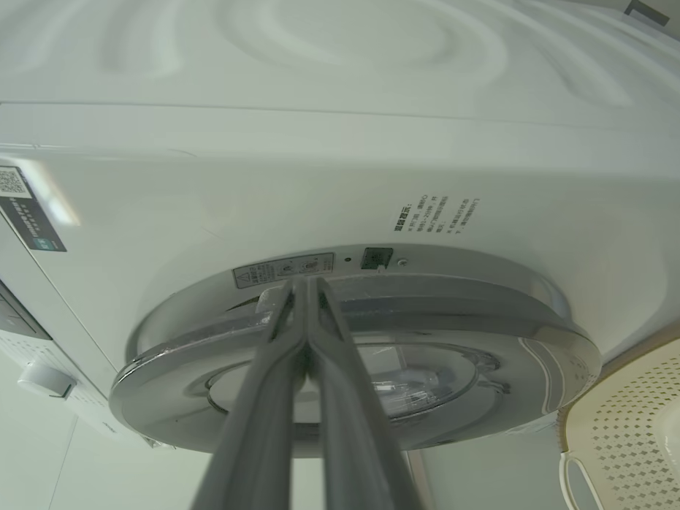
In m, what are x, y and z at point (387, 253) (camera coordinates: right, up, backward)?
(0.031, 0.001, -0.249)

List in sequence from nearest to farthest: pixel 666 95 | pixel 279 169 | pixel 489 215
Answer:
1. pixel 279 169
2. pixel 489 215
3. pixel 666 95

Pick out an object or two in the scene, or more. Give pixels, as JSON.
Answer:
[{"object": "small warning sticker", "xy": [283, 269]}]

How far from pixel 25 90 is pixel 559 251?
1.134ft

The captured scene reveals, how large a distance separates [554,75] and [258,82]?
0.280 metres

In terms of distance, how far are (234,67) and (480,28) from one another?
12.34 inches

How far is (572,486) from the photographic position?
49.9cm

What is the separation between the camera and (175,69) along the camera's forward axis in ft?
0.725

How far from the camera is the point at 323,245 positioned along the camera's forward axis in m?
0.239

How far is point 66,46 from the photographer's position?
212 mm

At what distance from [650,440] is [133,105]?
2.220ft

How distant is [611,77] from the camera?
0.380 meters

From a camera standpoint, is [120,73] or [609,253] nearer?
[120,73]

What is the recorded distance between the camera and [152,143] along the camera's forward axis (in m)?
0.167

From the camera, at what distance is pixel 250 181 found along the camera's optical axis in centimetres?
19.4

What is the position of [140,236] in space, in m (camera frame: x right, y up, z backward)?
(-0.121, 0.011, -0.204)

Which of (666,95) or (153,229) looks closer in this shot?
(153,229)

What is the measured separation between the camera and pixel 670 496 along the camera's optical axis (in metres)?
0.486
